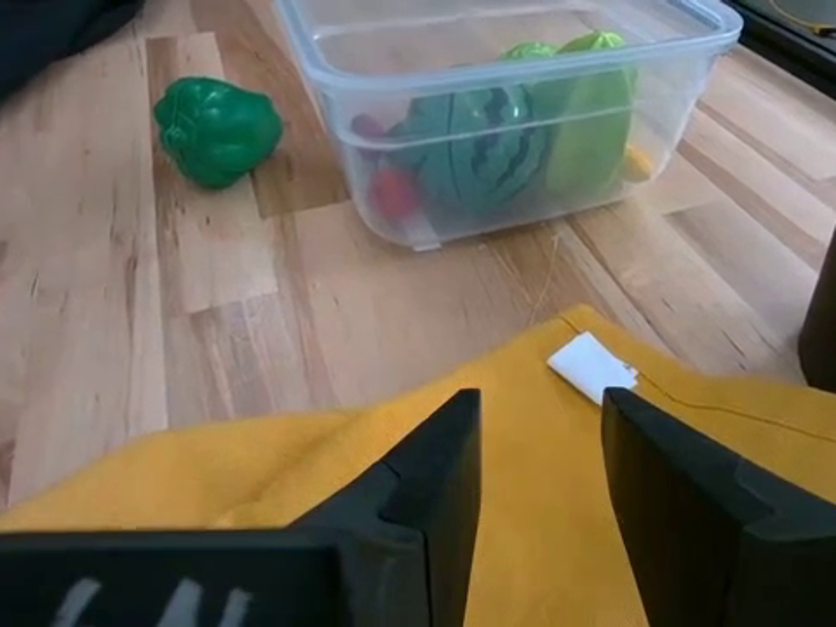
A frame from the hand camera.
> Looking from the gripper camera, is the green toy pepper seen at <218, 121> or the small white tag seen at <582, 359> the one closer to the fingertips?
the small white tag
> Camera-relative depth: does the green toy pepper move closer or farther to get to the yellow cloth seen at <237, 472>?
closer
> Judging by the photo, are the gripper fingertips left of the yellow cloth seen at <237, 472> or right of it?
right
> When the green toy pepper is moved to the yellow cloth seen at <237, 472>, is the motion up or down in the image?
down
